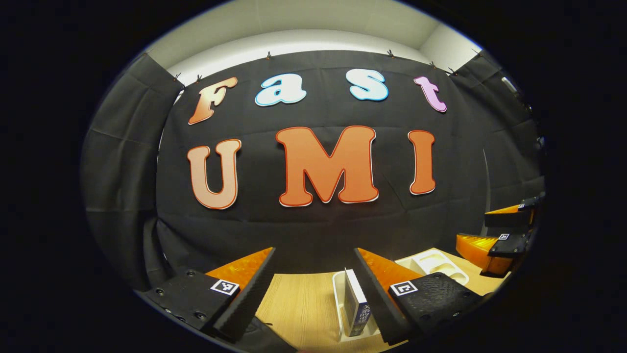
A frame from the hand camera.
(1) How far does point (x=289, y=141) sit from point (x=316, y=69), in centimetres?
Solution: 44.5 centimeters.
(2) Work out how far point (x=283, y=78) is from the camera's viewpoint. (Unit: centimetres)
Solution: 56.6 centimeters.
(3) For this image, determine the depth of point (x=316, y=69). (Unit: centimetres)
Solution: 56.6 centimeters.
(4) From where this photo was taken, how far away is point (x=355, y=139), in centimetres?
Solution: 55.3 centimeters.
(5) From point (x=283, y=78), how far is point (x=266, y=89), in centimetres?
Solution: 10.1 centimeters.
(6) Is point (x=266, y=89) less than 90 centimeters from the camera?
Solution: Yep.
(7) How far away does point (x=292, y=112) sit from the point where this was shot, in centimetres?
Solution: 56.1 centimeters.
